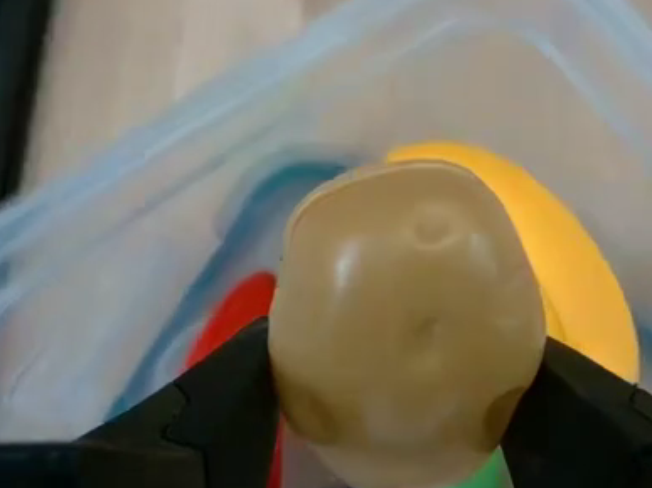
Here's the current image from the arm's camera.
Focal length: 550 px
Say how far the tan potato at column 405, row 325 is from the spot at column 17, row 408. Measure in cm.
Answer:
Close to 15.3 cm.
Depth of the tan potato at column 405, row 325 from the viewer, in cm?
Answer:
Somewhere near 7.6 cm.
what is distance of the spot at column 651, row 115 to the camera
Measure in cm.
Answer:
That's 18.4 cm.
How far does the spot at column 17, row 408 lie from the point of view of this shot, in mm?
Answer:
It's about 174 mm away.
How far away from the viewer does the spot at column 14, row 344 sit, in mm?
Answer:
Depth: 179 mm.
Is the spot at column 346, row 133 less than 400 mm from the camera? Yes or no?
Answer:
yes
